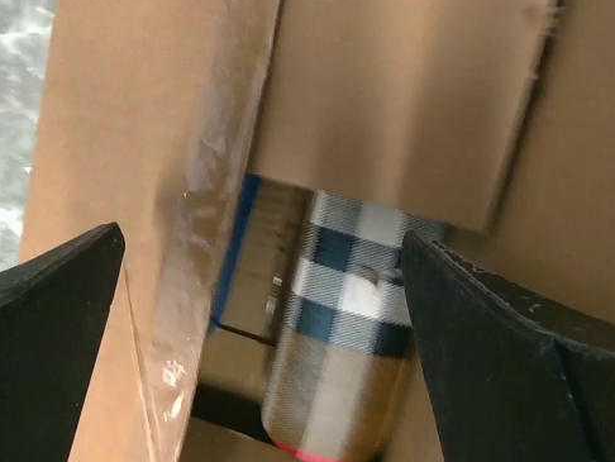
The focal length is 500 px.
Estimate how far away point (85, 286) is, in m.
0.12
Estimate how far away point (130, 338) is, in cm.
17.7
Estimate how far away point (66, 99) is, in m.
0.17
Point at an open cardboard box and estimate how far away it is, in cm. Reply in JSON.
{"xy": [409, 65], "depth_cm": 14.6}
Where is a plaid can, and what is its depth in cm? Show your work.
Position in the image: (339, 368)
Edges: (284, 319), (406, 349)
Size in pixels = √((406 − 284)² + (349 − 319)²) = 126 px
True size ≈ 5.6 cm
Distance from the camera = focal length × true size ÷ size in pixels = 500 × 5.6 ÷ 126 = 22.2 cm
